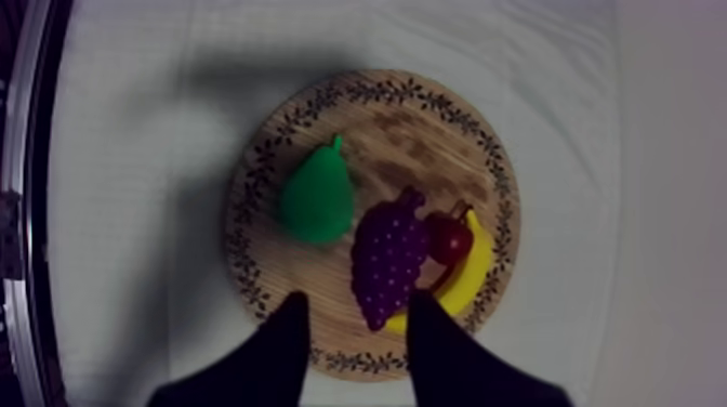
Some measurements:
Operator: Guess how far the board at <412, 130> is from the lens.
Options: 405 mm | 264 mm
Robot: 405 mm
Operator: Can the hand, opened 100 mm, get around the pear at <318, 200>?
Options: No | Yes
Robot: Yes
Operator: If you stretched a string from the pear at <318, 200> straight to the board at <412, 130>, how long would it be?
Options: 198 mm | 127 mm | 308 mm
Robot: 127 mm
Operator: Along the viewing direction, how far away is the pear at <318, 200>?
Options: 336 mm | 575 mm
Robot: 336 mm
